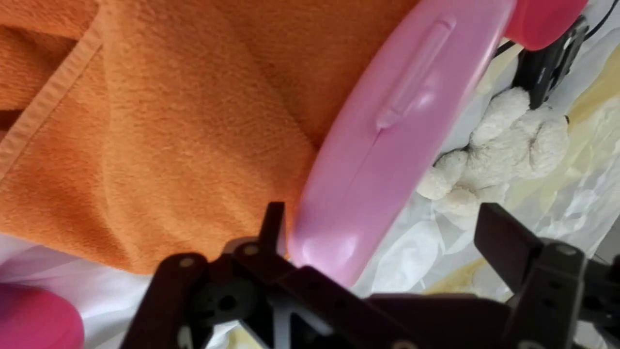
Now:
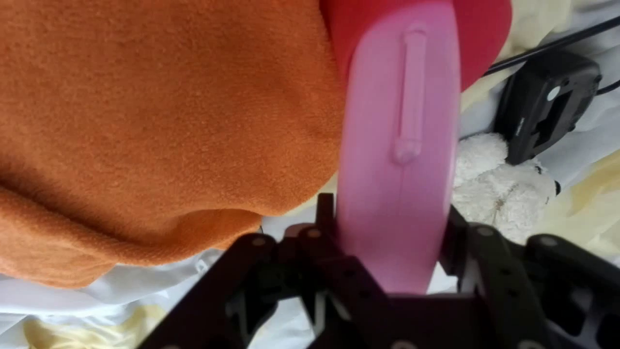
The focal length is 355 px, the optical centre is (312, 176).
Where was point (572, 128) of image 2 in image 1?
[568, 71]
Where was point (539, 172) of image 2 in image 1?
[552, 110]
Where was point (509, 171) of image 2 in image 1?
[532, 114]
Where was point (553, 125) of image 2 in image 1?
[561, 70]
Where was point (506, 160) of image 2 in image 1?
[530, 106]
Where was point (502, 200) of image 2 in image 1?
[533, 139]
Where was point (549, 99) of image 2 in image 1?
[564, 48]
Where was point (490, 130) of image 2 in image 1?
[511, 85]
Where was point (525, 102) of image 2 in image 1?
[545, 54]
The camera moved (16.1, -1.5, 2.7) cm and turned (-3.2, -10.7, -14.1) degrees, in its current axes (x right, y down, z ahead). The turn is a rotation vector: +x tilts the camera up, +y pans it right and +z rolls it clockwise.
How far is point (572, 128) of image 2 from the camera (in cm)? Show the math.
Match in image 1: (568, 71)
Lens distortion: small
Without the rotation = (568, 71) rotated by (3.2, 10.7, 14.1) degrees = (717, 116)
Disparity in x = 717 - 572 = 145 px
Pixels from centre = 717 - 312 = 405 px
Depth = (focal length × move right - pixels from centre × move ahead) / disparity = (355 × 16.1 - 405 × 2.7) / 145 = (5715.5 - 1093.5) / 145 = 4622 / 145 = 31.9 cm
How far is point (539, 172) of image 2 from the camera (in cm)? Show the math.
Match in image 1: (552, 110)
Lens distortion: small
Without the rotation = (552, 110) rotated by (3.2, 10.7, 14.1) degrees = (680, 157)
Disparity in x = 680 - 539 = 141 px
Pixels from centre = 680 - 312 = 368 px
Depth = (focal length × move right - pixels from centre × move ahead) / disparity = (355 × 16.1 - 368 × 2.7) / 141 = (5715.5 - 993.6) / 141 = 4721.9 / 141 = 33.5 cm
